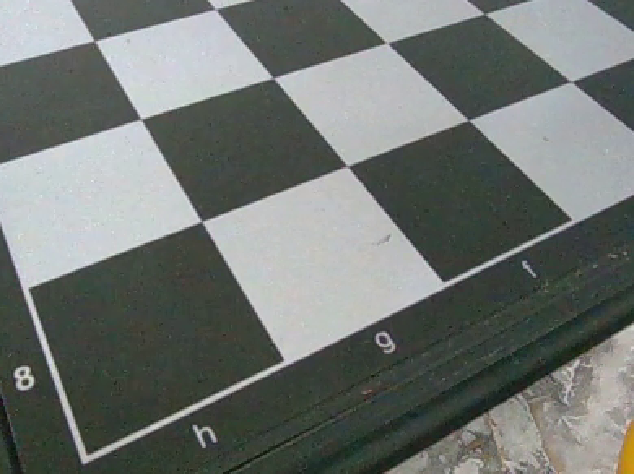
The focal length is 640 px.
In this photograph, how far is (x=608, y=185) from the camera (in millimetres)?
162

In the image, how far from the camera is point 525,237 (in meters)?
0.15

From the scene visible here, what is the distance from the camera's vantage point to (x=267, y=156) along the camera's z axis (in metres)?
0.16

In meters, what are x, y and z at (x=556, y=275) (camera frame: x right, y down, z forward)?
(0.053, 0.008, 0.143)

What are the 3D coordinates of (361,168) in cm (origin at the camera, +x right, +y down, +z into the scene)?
(1.1, -1.7, 16.0)

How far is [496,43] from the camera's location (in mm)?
199

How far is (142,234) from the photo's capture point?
0.464 ft

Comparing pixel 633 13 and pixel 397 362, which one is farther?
pixel 633 13

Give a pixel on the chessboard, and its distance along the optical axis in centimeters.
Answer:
[316,150], 16.3 centimeters

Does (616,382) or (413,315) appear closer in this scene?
(413,315)

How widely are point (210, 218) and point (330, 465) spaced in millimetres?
60

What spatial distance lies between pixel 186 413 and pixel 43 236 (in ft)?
0.18

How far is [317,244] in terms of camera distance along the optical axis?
143 millimetres

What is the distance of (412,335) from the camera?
13.0 cm

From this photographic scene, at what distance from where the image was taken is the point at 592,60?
0.20 m

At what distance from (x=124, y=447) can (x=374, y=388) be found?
0.153 ft

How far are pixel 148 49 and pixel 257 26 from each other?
0.04 metres

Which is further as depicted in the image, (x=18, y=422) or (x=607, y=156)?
(x=607, y=156)
